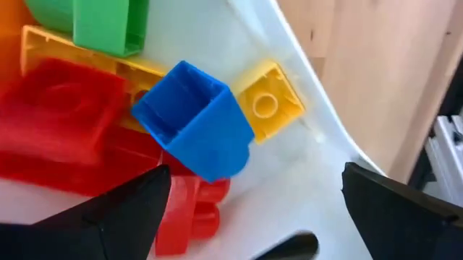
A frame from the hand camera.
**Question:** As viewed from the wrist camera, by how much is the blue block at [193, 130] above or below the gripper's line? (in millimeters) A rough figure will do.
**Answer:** 27 up

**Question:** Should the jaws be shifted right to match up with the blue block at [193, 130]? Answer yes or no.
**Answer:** no

